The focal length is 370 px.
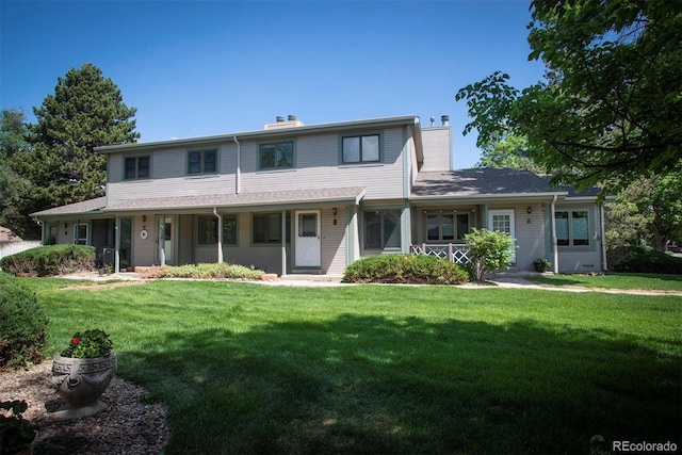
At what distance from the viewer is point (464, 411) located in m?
2.95

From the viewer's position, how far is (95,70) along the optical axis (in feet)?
101

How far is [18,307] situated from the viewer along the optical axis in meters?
4.10

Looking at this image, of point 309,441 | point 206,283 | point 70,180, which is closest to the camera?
point 309,441

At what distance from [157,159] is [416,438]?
16799mm

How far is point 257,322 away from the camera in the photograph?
6.15 meters

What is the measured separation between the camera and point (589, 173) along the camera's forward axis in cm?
461

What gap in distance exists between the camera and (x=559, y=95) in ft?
16.3

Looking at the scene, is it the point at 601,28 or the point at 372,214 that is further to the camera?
the point at 372,214

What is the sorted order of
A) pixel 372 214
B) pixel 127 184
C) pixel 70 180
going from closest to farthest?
pixel 372 214 < pixel 127 184 < pixel 70 180

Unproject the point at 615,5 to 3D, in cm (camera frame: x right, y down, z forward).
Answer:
(247, -200, 334)

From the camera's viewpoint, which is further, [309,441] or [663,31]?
[663,31]

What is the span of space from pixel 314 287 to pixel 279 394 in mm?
7140

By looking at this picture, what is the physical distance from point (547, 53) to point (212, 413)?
493 centimetres

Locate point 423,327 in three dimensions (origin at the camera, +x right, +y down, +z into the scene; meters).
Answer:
(1.28, 1.55, 5.75)

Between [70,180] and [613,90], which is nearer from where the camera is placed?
[613,90]

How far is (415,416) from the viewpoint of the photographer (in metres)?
2.89

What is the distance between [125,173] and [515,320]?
672 inches

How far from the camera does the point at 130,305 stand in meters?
7.70

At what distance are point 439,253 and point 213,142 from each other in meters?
10.0

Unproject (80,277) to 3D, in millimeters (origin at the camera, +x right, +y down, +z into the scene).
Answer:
(-9366, 1800, 13352)

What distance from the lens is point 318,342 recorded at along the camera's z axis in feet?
16.0

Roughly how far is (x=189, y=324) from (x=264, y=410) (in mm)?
3527
